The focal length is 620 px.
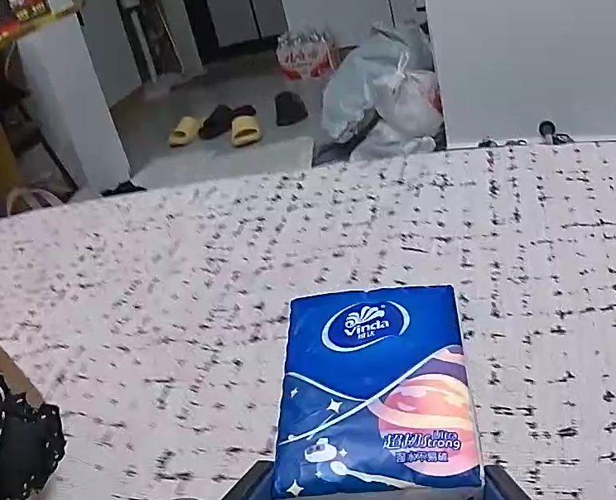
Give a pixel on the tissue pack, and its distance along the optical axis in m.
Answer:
(378, 395), 0.140 m

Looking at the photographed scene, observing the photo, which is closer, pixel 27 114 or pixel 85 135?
pixel 27 114

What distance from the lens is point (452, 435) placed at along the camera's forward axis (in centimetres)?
12.8

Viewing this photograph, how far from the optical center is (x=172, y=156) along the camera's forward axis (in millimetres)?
2208

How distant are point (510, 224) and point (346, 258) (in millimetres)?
133

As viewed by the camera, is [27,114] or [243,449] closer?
[243,449]

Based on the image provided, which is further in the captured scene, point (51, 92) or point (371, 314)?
point (51, 92)

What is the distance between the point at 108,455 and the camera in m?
0.360

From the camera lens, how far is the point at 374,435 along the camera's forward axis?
0.131 meters

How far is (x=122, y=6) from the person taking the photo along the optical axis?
9.784 ft

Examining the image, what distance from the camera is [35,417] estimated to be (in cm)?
17.5

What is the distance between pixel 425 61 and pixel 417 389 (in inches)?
64.54

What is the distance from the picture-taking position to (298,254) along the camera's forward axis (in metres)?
0.522

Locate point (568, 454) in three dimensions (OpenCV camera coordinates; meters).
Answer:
(0.132, 0.103, 0.283)

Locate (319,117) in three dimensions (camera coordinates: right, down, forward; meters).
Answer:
(0.034, -0.477, 2.188)

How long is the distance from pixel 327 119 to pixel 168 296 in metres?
1.359

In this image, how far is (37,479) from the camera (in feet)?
0.549

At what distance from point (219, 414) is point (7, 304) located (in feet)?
1.158
